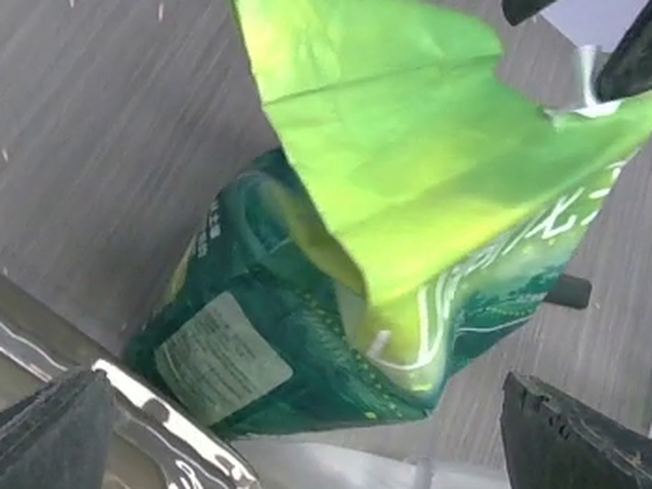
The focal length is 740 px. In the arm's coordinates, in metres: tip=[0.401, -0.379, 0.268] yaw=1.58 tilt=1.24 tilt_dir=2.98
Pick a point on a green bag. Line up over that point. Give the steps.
Green bag: pixel (421, 206)
Where the gripper would land: (127, 460)
Gap right in the picture ≈ 0.060 m
Gap up in the picture ≈ 0.069 m
Picture right, in the arm's axes = (cos(yaw), sin(yaw)) = (cos(1.58), sin(1.58)) = (-0.009, 1.000)
Picture up, in the arm's axes = (-sin(yaw), cos(yaw)) = (-1.000, -0.009)
Move = gap right × picture right + gap up × picture up = 0.060 × (-0.009, 1.000) + 0.069 × (-1.000, -0.009) = (-0.070, 0.059) m
Target = tip + move = (0.401, -0.379) + (-0.070, 0.059) = (0.331, -0.320) m
Length of the move = √((-0.070)² + 0.059²) = 0.092 m
Lined up to begin with (within 0.02 m)? 0.092 ≥ 0.02, so no
